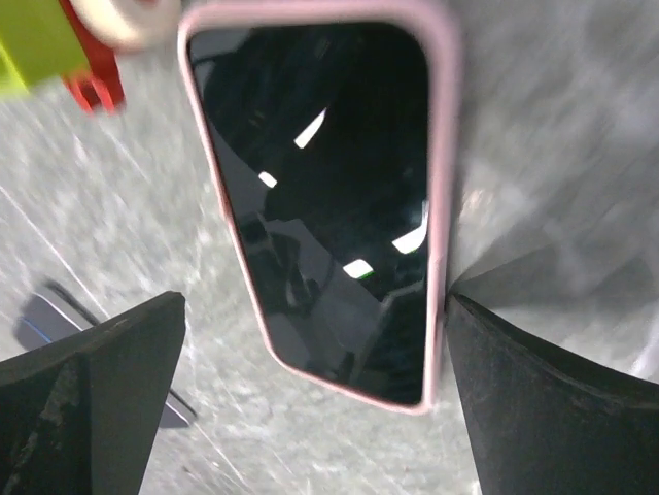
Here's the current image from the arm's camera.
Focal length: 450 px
State how much farther from the camera the point at (x=207, y=304) is than the point at (x=319, y=46). Use metres.
Answer: 0.119 meters, approximately.
State how much farther from the camera the point at (x=247, y=291) is than the point at (x=383, y=165). Use metres.
Answer: 0.083 meters, approximately.
State how much farther from the camera the point at (x=406, y=311) is than the point at (x=377, y=125). Use metres.
Answer: 0.037 meters, approximately.
What distance separates the point at (x=104, y=92) from the camera? Use metres.
Answer: It's 0.129 meters away.
Could you tell me how far apart the point at (x=104, y=92) and the point at (x=319, y=46) really are? Use metres.
Answer: I get 0.068 meters.
